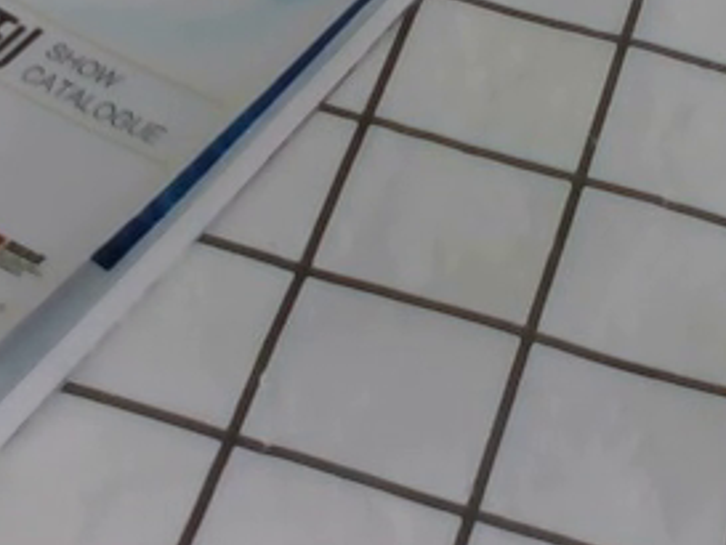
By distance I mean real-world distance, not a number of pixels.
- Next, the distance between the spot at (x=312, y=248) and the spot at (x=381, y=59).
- 2.1in
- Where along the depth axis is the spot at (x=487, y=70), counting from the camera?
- 14.2in
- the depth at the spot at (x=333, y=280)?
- 13.1in
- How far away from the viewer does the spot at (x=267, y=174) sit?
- 13.6in
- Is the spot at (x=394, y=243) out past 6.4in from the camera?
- yep
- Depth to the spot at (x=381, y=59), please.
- 14.3in
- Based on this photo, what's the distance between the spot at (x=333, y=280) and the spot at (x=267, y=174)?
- 1.2in
